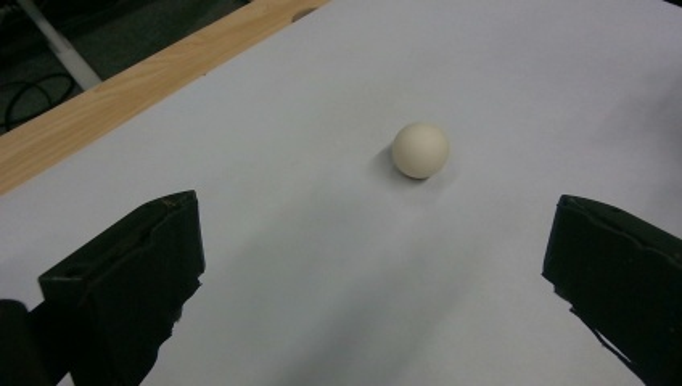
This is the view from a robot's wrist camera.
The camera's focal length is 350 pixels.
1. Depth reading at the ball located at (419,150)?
23.6 cm.
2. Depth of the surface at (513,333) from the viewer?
20.4 cm.
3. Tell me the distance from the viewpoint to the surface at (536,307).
21.1 cm.
